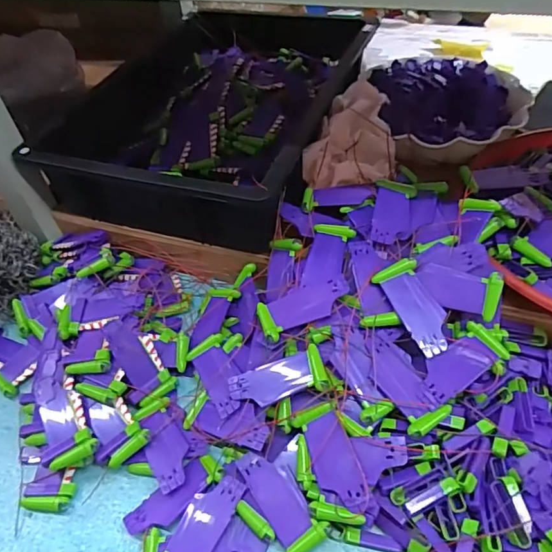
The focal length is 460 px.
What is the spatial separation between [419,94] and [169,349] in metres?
0.437

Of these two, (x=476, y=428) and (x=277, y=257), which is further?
(x=277, y=257)

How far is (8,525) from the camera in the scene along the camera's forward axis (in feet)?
1.302

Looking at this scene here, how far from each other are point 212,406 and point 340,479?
0.443 ft

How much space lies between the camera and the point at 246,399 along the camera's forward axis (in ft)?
1.371

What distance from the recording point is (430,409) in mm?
383

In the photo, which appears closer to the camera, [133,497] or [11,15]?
[133,497]

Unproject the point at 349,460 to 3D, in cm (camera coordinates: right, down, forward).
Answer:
(6.0, 15.0, 37.4)

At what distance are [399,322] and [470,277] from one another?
7.4cm

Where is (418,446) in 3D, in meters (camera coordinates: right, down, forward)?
(0.115, 0.138, 0.373)

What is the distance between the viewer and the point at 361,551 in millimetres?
367

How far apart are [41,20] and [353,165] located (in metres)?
0.735

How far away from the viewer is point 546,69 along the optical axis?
0.879 meters

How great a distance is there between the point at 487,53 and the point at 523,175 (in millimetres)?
570

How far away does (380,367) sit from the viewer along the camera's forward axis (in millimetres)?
403

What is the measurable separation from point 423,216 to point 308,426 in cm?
23.9

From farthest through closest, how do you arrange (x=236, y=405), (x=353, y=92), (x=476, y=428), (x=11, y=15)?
(x=11, y=15) → (x=353, y=92) → (x=236, y=405) → (x=476, y=428)

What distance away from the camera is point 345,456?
0.376 meters

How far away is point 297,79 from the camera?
67.8cm

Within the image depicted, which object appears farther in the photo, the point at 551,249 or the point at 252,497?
the point at 551,249

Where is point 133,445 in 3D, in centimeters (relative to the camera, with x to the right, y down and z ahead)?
(-13.0, 15.4, 41.5)

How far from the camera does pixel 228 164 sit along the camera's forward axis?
587 millimetres

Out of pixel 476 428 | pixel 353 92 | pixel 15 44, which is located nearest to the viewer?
pixel 476 428
